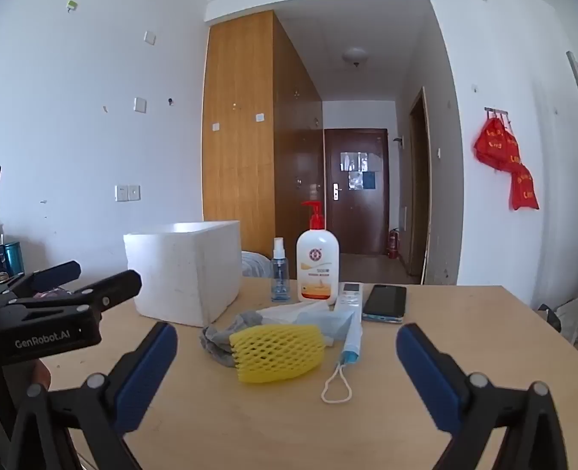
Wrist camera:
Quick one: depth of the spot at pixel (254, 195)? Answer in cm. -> Around 185.6 cm.
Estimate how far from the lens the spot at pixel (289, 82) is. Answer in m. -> Around 2.077 m.
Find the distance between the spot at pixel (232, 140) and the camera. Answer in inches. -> Around 72.2 in.
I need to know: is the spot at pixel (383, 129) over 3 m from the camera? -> Yes.
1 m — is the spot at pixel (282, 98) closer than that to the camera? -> No.
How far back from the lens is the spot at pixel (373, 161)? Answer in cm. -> Around 394.5 cm.
